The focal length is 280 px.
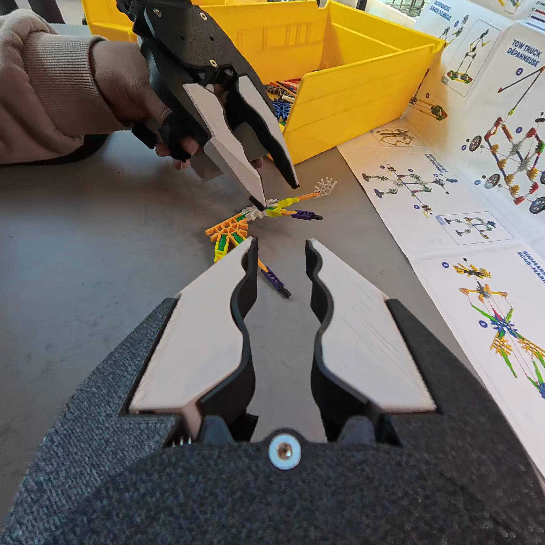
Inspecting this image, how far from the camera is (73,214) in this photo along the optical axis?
0.26 m

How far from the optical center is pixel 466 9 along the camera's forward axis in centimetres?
34.0

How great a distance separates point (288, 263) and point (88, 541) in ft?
0.70

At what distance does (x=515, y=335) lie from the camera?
22.1cm

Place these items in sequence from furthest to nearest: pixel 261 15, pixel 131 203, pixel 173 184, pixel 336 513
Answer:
pixel 261 15
pixel 173 184
pixel 131 203
pixel 336 513

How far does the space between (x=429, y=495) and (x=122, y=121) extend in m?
0.34

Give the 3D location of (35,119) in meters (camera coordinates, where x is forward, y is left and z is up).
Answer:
(0.260, 0.211, 0.136)

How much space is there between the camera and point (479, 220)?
308 mm

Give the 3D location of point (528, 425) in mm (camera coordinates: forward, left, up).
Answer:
(180, -171, -102)

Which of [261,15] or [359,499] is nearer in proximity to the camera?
[359,499]

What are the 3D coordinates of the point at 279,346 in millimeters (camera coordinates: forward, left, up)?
(201, -5, -53)

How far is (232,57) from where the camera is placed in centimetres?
23.6

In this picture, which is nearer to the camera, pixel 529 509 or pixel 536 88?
pixel 529 509

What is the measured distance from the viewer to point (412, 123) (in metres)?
0.43

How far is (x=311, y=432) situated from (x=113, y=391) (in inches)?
5.40

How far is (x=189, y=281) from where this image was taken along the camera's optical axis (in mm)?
227

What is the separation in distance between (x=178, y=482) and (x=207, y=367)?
0.03 meters

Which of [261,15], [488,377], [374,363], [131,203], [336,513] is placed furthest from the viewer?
[261,15]

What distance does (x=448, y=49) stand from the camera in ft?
1.19

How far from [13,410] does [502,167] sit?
48.5 cm

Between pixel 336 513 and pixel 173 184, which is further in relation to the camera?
pixel 173 184

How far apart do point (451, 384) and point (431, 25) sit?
53.6 cm

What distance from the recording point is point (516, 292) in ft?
0.81
